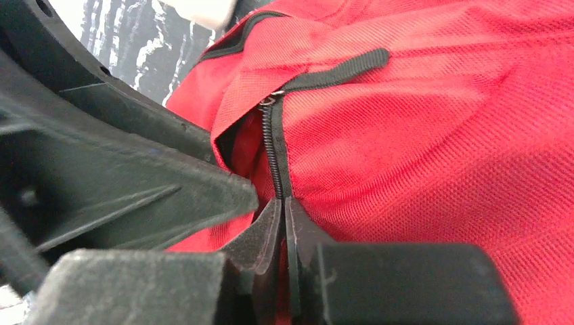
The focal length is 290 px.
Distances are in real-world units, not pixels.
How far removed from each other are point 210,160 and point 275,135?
38 mm

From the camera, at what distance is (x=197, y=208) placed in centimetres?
12.5

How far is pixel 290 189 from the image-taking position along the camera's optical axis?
0.451ft

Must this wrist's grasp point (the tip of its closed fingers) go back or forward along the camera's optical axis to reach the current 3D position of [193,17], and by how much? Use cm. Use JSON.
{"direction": "forward", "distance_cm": 12.0}

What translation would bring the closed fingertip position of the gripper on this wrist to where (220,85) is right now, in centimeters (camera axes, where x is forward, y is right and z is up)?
(3.6, -4.1, 7.0)

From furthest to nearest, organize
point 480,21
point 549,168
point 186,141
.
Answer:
point 186,141
point 480,21
point 549,168

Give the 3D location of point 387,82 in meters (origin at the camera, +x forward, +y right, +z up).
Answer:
(0.121, 0.041, 0.034)

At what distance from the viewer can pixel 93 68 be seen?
0.125 metres

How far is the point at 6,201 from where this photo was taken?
9.0cm

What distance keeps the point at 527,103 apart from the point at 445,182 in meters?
0.036

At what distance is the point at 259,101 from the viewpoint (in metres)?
0.133

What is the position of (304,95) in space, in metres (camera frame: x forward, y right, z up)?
(0.131, 0.008, 0.032)

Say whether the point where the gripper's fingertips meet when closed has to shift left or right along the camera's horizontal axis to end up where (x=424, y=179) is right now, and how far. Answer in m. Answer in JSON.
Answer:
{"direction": "right", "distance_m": 0.053}

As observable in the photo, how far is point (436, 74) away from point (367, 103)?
0.092 feet

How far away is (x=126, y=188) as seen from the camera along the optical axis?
4.42 inches

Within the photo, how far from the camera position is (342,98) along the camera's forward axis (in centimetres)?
12.3

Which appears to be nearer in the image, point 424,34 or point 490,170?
point 490,170

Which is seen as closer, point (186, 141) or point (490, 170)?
point (490, 170)

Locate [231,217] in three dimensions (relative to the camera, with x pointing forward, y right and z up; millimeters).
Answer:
(131, -25, -23)

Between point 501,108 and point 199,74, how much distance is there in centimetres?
17.8

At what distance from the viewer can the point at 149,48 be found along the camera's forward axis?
390mm

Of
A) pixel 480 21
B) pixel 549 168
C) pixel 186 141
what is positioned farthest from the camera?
pixel 186 141

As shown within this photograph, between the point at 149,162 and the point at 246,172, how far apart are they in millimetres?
52

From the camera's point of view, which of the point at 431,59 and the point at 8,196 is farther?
the point at 431,59

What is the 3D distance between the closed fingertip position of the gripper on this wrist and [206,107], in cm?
8.6

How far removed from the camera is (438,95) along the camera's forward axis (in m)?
0.107

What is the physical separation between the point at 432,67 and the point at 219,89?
0.122m
